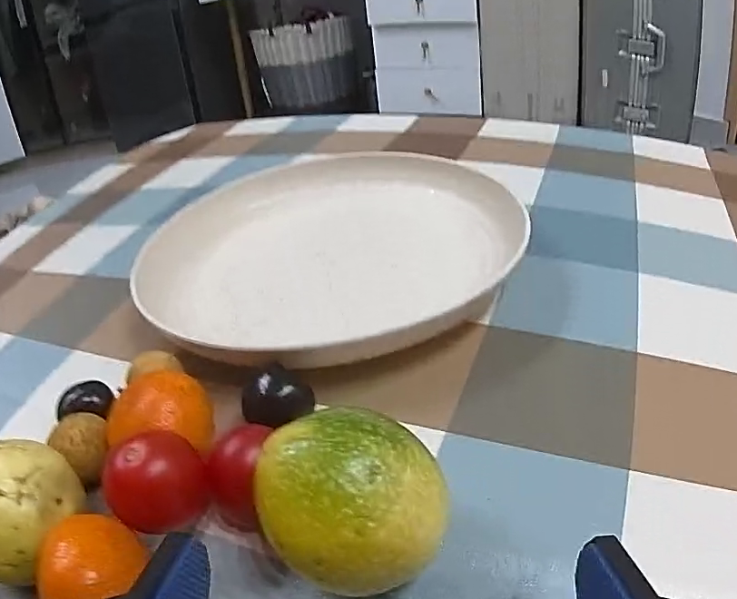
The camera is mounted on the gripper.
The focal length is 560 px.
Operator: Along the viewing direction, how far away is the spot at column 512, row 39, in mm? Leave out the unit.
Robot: 1593
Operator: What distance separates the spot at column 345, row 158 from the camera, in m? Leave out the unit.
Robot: 0.371
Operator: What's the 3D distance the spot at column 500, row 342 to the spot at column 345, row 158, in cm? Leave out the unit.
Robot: 19.1
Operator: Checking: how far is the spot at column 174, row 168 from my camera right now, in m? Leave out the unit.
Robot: 0.508
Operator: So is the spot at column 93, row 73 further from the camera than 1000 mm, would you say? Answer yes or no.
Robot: yes
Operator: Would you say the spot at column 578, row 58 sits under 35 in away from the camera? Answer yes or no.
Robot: no
